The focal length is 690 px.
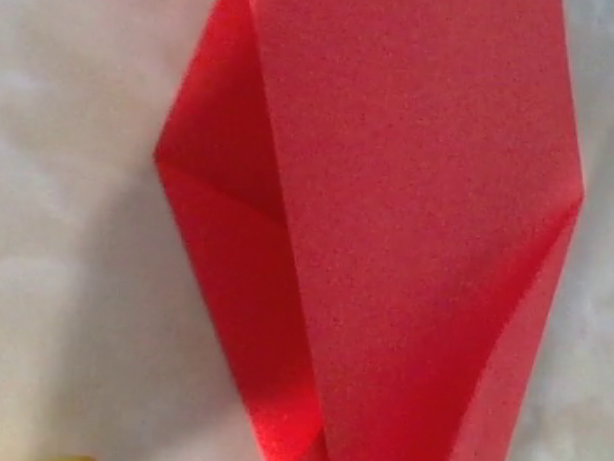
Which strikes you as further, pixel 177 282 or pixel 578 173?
pixel 578 173

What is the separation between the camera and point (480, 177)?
138mm

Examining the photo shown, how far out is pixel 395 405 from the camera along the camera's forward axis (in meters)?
0.129

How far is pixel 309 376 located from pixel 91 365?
0.120ft

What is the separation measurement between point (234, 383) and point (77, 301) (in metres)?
0.030

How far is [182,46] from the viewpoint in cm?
10.4

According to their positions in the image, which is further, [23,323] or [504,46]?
[504,46]

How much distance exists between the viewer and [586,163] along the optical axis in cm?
16.3

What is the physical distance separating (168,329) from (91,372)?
1.3 centimetres

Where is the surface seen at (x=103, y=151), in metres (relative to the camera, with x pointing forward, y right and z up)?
(0.100, -0.029, 0.011)

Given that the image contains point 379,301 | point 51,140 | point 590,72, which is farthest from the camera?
point 590,72

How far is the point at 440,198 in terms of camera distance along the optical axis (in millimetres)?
132

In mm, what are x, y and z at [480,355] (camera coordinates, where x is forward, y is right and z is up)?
(142, 36, -26)

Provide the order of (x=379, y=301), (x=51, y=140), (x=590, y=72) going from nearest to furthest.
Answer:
(x=51, y=140) → (x=379, y=301) → (x=590, y=72)

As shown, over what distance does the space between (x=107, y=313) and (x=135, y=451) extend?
0.022 m

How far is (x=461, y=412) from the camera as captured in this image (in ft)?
0.459

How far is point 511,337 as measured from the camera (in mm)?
149

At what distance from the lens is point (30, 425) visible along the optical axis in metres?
0.098

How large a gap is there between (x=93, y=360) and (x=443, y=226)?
0.224 ft

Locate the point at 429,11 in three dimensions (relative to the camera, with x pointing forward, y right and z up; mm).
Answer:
(126, 23, 41)

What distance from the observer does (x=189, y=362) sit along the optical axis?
0.111 meters

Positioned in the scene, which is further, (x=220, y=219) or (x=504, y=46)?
(x=504, y=46)

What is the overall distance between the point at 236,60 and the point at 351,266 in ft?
0.131
